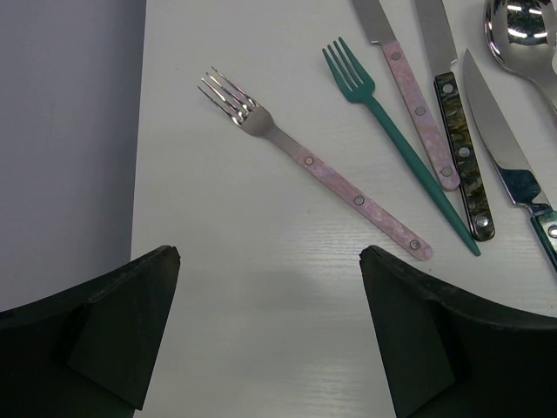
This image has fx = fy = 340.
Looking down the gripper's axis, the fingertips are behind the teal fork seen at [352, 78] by one hundred fifty-five millimetres.
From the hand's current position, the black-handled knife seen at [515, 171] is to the right.
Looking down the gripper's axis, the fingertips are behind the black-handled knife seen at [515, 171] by seventy millimetres.
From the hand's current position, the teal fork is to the right.
